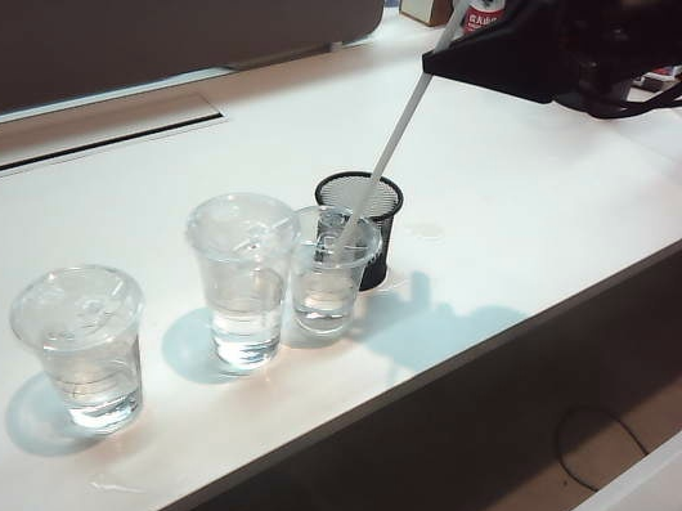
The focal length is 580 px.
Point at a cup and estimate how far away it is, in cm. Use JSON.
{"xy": [77, 315], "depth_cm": 44.1}
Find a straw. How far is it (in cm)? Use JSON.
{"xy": [368, 193], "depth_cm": 49.8}
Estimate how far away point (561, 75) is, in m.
0.372
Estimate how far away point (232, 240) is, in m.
0.474
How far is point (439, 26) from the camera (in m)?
1.273
